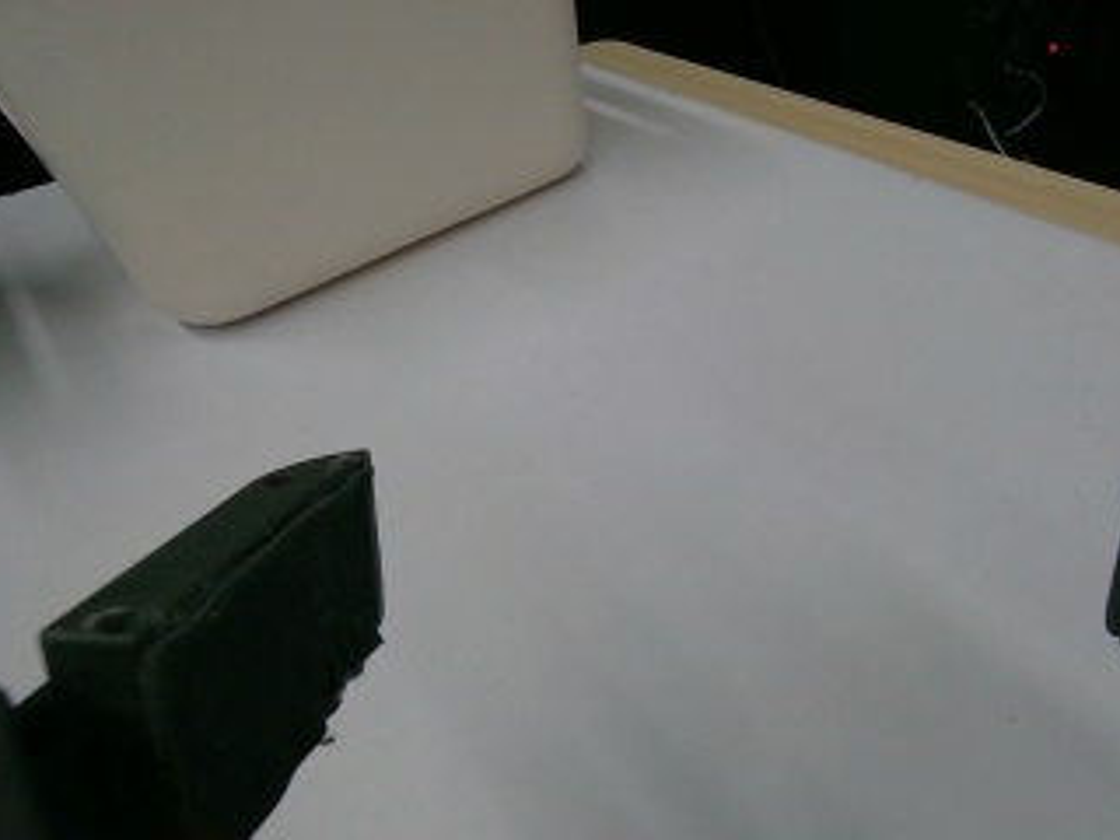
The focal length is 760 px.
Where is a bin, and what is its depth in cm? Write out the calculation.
Location: (295, 141)
Edges: (43, 164), (582, 164)
Size in pixels = 582 − 43 = 539 px
Physical size ≈ 24.3 cm
Distance from the camera = focal length × physical size ÷ size in pixels = 760 × 24.3 ÷ 539 = 34.3 cm
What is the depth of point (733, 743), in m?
0.198
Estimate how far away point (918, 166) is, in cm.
43.7
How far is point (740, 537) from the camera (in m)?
0.247
